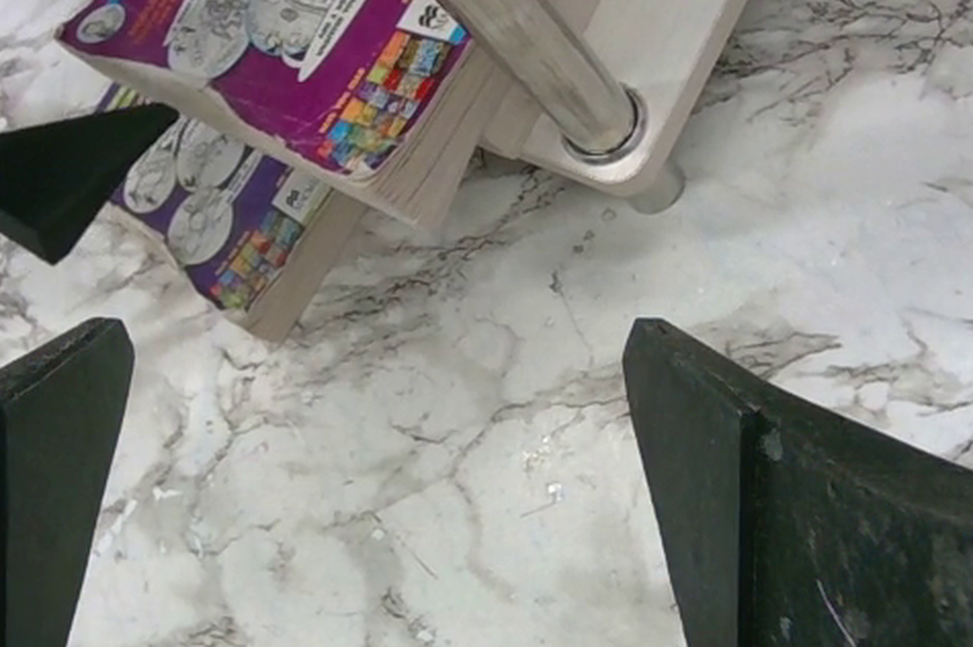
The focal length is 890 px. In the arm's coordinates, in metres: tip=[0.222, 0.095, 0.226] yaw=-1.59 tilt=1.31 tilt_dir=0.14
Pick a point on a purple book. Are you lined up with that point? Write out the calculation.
Purple book: at (263, 1)
Spot straight below the gripper: (698, 469)
Error right in the image ~ -0.110 m
Error up in the image ~ 0.168 m
Image right, in the arm's axes = (cos(yaw), sin(yaw)) = (cos(-1.59), sin(-1.59)) = (-0.019, -1.000)
Image up, in the arm's axes = (-sin(yaw), cos(yaw)) = (1.000, -0.019)
Move = error right * image right + error up * image up = -0.110 * (-0.019, -1.000) + 0.168 * (1.000, -0.019) = (0.170, 0.107) m
Goal = tip + move = (0.222, 0.095) + (0.170, 0.107) = (0.392, 0.202) m
Distance to move = sqrt(0.170**2 + 0.107**2) = 0.201 m
Lined up (within 0.02 m)? 0.201 >= 0.02, so no
